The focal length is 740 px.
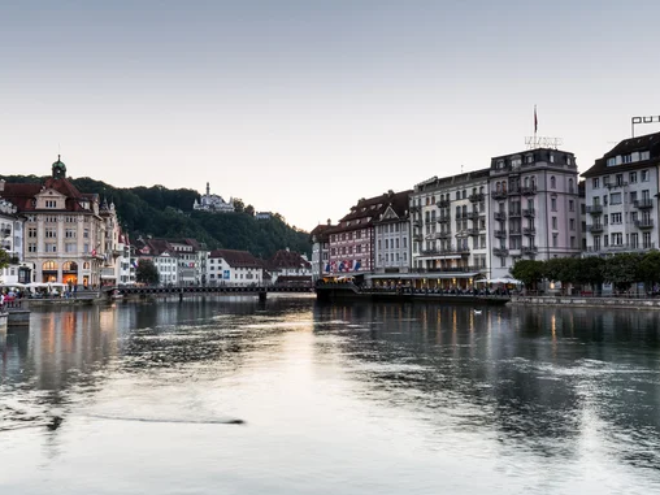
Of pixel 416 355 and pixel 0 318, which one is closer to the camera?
pixel 416 355

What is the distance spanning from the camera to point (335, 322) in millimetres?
72861

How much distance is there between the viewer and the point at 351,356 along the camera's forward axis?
133 ft

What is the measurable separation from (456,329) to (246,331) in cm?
1714

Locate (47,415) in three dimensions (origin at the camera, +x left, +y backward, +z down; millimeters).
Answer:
(8895, -23617, 5280)

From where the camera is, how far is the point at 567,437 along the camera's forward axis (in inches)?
785

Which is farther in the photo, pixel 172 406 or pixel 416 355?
pixel 416 355

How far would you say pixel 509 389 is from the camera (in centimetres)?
2815

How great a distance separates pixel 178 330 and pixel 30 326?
12.4 metres

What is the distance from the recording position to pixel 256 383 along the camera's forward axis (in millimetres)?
30483

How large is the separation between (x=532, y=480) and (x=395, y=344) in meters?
30.9

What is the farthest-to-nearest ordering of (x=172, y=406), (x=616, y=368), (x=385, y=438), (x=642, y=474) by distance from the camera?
(x=616, y=368) → (x=172, y=406) → (x=385, y=438) → (x=642, y=474)

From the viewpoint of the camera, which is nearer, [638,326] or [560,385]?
[560,385]

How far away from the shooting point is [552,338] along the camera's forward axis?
4962cm

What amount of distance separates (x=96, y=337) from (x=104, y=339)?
241 centimetres

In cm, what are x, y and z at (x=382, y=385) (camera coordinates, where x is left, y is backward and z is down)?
(-209, -2949, 547)

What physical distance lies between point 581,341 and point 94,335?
34494 mm

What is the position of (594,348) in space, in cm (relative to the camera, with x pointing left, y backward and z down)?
(-1520, -4240, 583)

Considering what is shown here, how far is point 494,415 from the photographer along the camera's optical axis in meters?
23.1

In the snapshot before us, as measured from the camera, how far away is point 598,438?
1978cm

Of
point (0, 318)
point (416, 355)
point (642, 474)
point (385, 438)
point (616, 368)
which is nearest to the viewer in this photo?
point (642, 474)

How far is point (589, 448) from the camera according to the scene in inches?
736

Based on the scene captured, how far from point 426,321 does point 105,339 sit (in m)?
31.4
